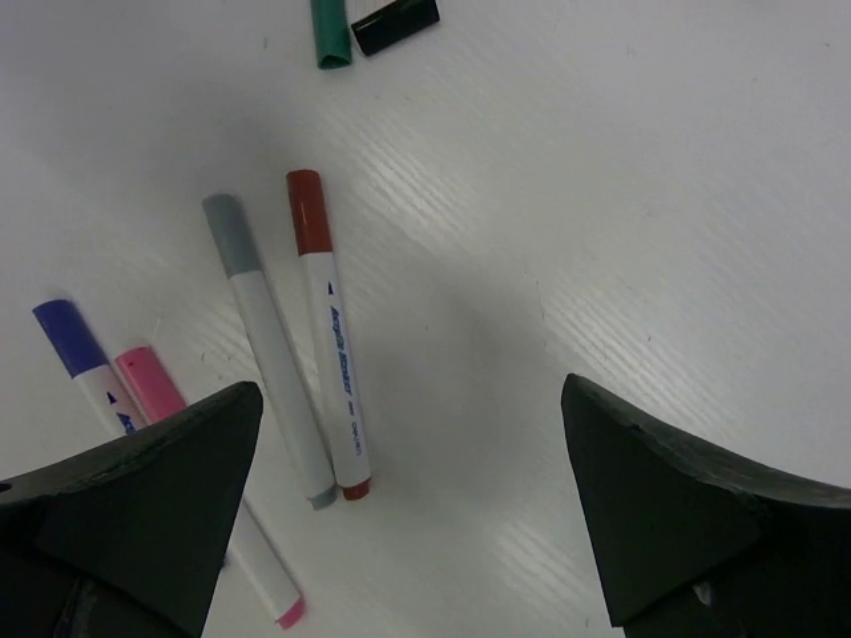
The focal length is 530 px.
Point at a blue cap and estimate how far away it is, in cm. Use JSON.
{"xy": [60, 319], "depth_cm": 19.7}
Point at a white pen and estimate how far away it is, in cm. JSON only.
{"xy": [237, 251], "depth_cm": 19.2}
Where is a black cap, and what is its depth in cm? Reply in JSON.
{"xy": [403, 19], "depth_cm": 18.3}
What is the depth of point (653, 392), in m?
0.194
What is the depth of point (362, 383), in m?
0.199
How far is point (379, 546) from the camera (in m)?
0.203
